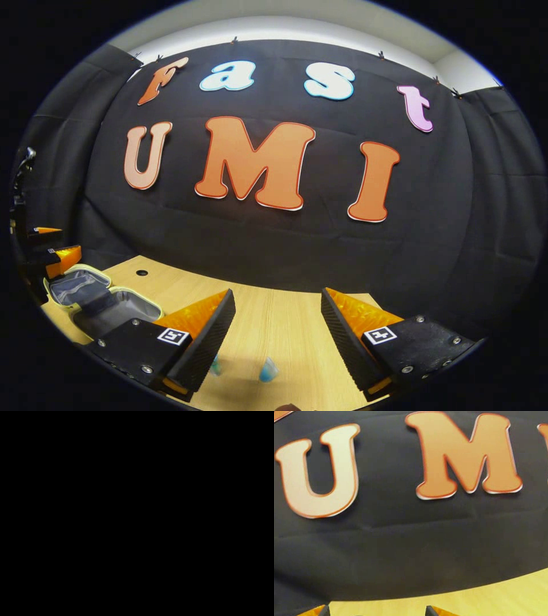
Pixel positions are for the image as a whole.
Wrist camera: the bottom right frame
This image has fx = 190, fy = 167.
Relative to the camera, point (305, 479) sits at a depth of 0.539 meters.
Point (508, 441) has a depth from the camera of 0.547 meters.
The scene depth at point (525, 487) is 0.588 meters.
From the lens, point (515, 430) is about 0.560 meters away.
